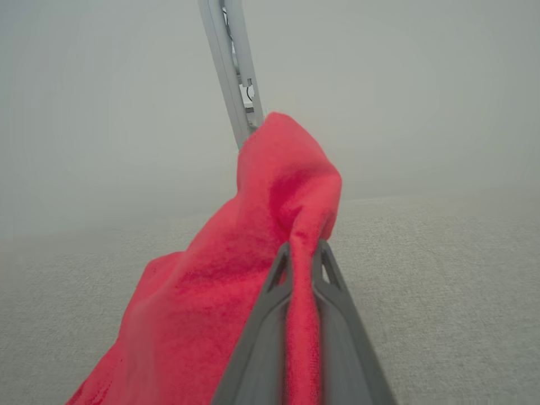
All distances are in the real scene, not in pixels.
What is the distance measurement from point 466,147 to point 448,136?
0.047 metres

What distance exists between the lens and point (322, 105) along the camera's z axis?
59.7cm

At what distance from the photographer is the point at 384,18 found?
501 millimetres

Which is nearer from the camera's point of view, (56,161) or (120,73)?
(120,73)

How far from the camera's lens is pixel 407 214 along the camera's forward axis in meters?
0.327

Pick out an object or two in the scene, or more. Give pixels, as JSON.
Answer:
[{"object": "red cloth", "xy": [256, 253]}]

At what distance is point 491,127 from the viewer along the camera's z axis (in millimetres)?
543

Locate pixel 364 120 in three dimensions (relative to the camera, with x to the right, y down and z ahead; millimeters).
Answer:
(201, -176, 594)

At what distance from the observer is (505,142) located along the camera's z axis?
549mm

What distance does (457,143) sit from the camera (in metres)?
0.573

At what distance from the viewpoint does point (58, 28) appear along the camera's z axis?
23.98 inches

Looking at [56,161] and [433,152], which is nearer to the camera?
[433,152]

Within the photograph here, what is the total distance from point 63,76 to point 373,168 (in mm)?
712

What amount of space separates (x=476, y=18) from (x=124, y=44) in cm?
66.4

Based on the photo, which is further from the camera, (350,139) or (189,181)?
(189,181)

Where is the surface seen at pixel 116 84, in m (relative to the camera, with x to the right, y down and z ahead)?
(-0.326, -0.252, 0.646)

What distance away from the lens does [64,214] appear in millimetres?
859

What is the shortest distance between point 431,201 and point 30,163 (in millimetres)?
950
